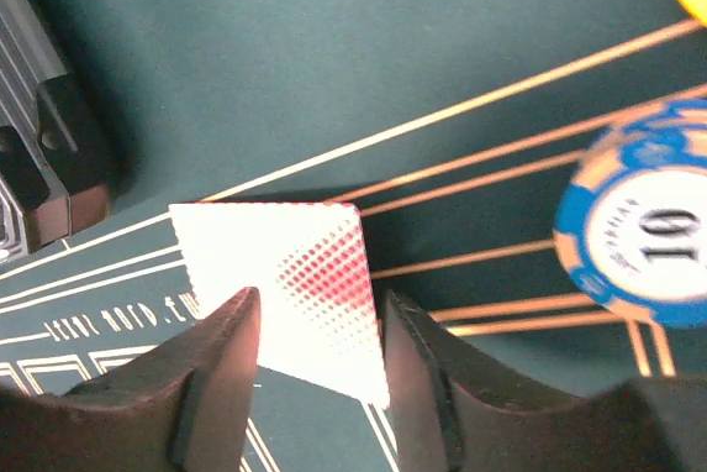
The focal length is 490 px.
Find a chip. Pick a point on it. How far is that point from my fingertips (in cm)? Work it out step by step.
Where the fingertips would meet: pixel (320, 299), depth: about 14.9 cm
Chip: pixel (642, 221), depth: about 9.2 cm
Ahead = object depth - fingertip depth = 9.2 - 14.9 = -5.7 cm
Right of the fingertips: about 6.3 cm
Down from the fingertips: about -2.2 cm
Distance = sqrt(ahead^2 + right^2 + down^2) = sqrt((-5.7)^2 + 6.3^2 + (-2.2)^2) = 8.8 cm
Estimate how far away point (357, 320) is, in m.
0.154
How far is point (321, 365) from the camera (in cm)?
17.1
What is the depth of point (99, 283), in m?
0.227
